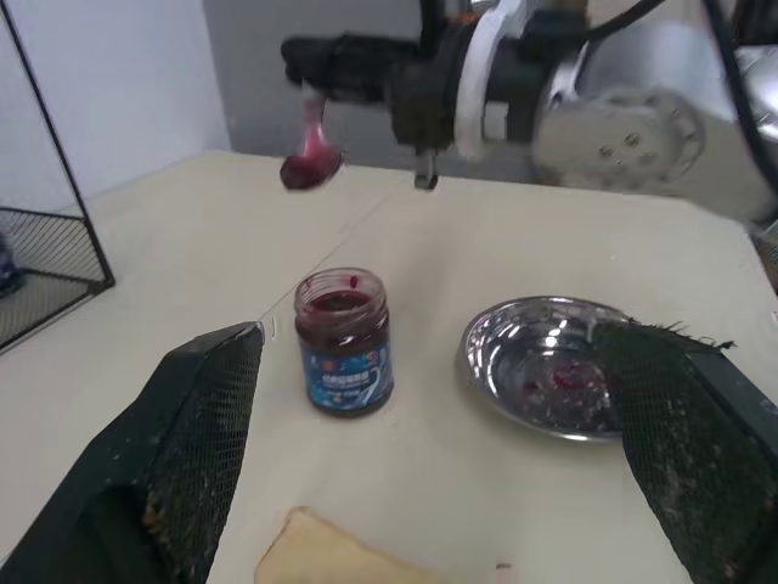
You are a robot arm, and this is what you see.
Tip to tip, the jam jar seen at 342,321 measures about 8.8 centimetres.
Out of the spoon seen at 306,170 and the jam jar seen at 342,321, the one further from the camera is the jam jar.
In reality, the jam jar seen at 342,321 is 4.9 centimetres wide.
